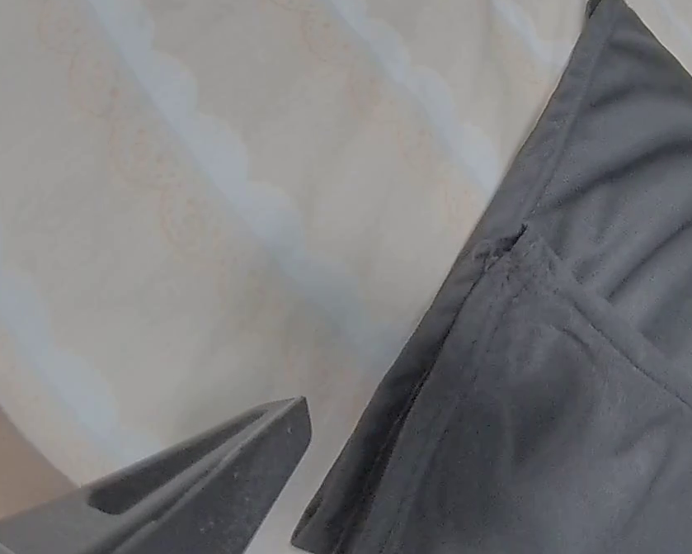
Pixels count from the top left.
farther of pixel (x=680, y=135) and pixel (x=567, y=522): pixel (x=680, y=135)
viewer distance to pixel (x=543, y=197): 15 cm
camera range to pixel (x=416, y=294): 15 cm
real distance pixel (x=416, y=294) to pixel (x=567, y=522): 10 cm
